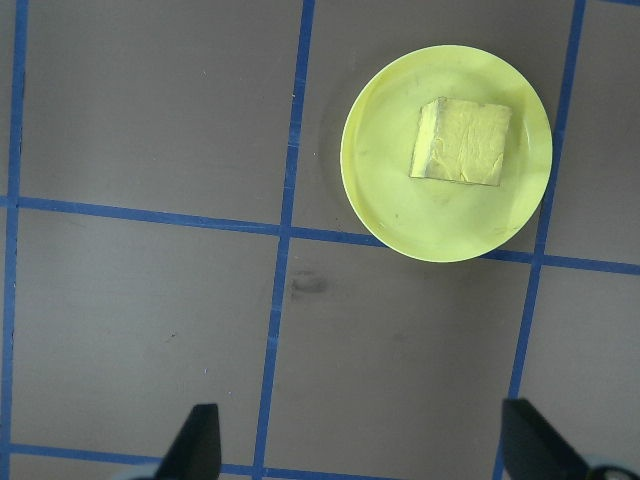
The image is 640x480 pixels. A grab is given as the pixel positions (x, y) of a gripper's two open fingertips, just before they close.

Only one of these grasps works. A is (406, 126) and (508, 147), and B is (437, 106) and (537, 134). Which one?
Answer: A

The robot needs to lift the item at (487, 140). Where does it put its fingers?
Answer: [[441, 195], [465, 93]]

